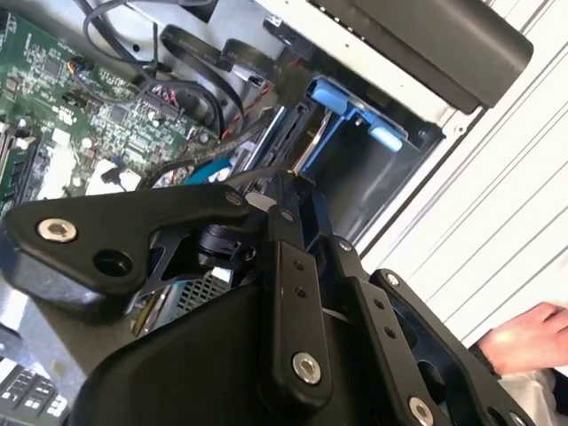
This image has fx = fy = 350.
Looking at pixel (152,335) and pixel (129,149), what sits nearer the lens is pixel (152,335).
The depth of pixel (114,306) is 7 centimeters.
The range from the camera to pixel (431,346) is 10 centimeters.
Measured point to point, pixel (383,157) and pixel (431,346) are 13 centimeters apart.
